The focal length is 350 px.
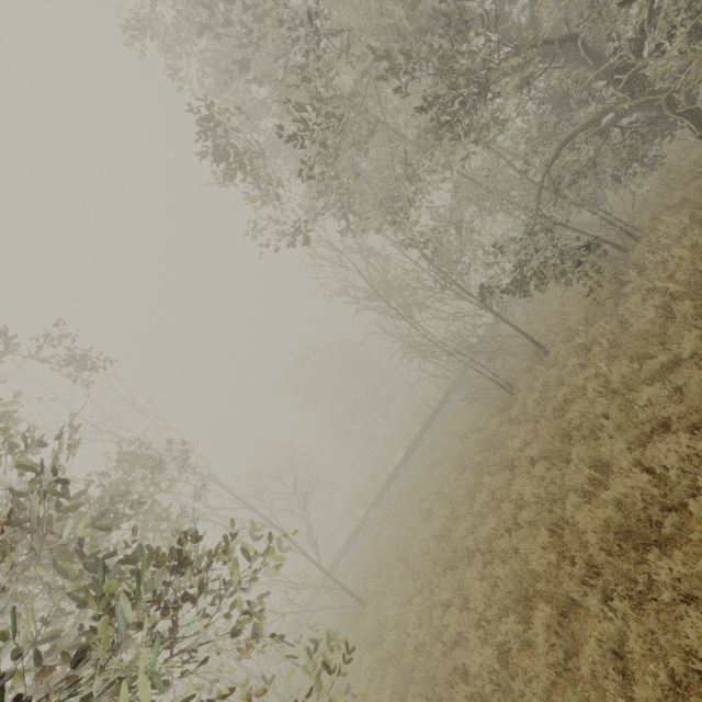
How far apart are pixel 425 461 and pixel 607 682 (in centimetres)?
1676

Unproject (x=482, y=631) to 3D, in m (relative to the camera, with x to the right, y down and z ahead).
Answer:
(2.53, 5.41, 6.78)

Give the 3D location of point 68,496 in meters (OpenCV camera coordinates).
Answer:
(-3.26, 1.68, 4.05)

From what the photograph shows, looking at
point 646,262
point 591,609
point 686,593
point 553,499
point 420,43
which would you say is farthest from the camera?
point 646,262

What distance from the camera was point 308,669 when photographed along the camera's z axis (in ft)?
15.7

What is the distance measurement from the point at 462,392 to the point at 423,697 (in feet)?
53.6

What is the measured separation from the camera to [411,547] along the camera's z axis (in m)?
12.6

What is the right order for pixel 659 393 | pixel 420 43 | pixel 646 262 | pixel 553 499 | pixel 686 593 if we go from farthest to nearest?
1. pixel 646 262
2. pixel 553 499
3. pixel 420 43
4. pixel 659 393
5. pixel 686 593

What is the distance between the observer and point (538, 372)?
1216 cm

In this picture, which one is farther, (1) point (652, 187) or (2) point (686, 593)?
(1) point (652, 187)

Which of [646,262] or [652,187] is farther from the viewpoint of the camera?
[652,187]

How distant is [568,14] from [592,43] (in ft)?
9.34

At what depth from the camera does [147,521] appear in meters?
8.60

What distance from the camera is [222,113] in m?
6.78

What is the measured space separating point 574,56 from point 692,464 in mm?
9717

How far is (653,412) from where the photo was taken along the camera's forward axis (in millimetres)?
6141

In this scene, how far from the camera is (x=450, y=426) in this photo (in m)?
19.0

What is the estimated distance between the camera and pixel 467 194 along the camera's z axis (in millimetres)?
12250

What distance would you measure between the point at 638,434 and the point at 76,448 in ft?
26.2

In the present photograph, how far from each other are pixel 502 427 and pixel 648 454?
6766mm

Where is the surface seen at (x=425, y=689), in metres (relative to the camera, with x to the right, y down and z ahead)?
(1.48, 6.75, 7.00)

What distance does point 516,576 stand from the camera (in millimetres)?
6480
